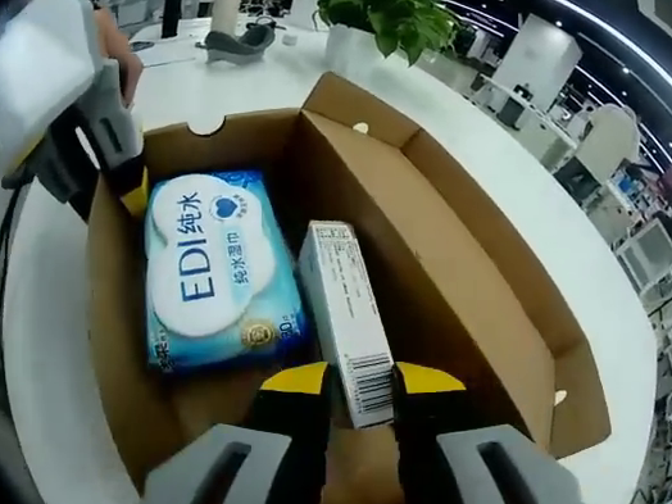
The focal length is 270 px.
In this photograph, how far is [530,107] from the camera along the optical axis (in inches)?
86.58

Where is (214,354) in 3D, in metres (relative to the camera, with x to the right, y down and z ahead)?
(-0.064, 0.053, 0.124)

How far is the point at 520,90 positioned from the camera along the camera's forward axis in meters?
3.264

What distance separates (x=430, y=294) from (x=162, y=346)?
13.9 centimetres

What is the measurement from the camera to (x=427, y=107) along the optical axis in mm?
572

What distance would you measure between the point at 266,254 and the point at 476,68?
19.757ft

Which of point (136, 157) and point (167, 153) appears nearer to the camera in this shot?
point (136, 157)

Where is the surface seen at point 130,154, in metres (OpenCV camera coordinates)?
(-0.125, -0.056, 0.119)

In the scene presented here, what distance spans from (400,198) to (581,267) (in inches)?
18.72

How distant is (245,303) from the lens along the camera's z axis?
12.8cm

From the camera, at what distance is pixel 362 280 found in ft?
0.457

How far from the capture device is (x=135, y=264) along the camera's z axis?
0.147m

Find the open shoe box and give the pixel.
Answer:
(462, 252)

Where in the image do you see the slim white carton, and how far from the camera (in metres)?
[345,316], 0.125 metres

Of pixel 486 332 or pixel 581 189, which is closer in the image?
pixel 486 332

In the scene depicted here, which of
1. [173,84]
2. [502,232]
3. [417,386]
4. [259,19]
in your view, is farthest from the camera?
[259,19]

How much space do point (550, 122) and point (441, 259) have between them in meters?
3.504

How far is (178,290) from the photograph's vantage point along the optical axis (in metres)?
0.119

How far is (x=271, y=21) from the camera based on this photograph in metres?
0.796
